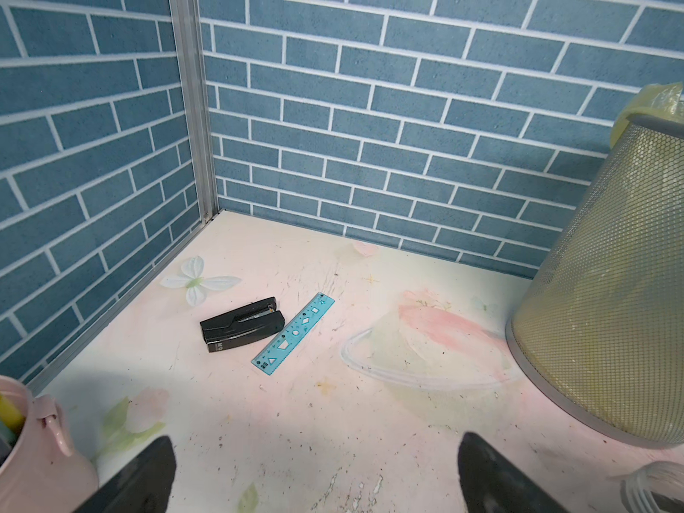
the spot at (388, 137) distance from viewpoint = 52.0cm
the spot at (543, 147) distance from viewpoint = 51.4cm
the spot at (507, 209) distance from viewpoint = 57.1cm
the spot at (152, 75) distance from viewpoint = 44.2cm
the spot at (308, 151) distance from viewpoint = 54.2cm
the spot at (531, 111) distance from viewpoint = 48.8cm
